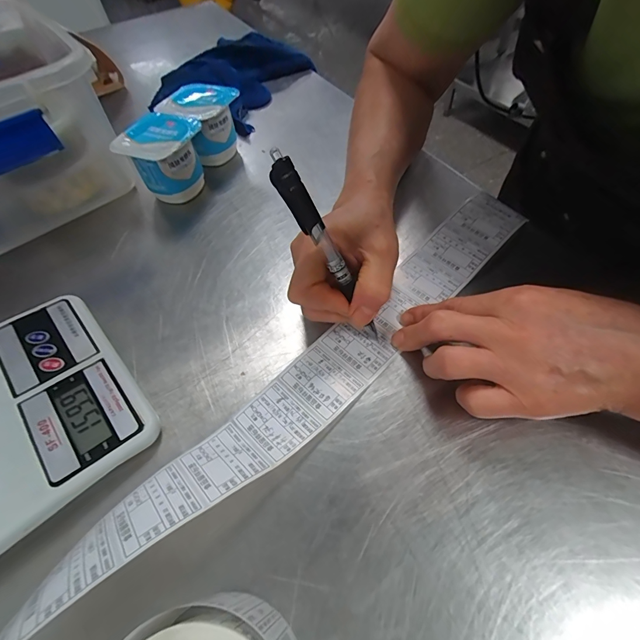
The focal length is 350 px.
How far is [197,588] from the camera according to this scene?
185 millimetres

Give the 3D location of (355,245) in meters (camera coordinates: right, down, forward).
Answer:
(0.024, -0.050, 0.235)

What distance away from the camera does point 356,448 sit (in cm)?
22.1

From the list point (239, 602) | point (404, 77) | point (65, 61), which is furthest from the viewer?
point (404, 77)

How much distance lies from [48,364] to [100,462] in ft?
0.284

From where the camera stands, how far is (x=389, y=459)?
21.6 centimetres

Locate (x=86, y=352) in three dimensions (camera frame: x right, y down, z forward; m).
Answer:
(-0.167, 0.023, 0.250)

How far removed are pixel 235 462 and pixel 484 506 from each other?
146mm

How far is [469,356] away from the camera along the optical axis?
198 mm

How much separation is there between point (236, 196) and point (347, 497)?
30.1cm

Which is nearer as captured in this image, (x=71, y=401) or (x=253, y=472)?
(x=253, y=472)

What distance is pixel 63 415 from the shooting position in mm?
225

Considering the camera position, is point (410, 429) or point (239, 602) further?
point (410, 429)

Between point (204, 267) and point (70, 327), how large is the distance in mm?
112

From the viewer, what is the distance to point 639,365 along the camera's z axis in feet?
0.584

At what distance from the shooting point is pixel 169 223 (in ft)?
1.177

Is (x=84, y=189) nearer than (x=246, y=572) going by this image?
No

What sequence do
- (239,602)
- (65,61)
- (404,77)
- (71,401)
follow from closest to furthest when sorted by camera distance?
1. (239,602)
2. (71,401)
3. (65,61)
4. (404,77)

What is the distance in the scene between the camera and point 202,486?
0.192 m

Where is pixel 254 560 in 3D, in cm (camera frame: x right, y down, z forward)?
(-3.6, 13.3, 19.3)

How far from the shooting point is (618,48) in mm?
197

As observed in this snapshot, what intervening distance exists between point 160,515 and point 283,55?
1.948ft

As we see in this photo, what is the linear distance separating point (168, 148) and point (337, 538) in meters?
0.335
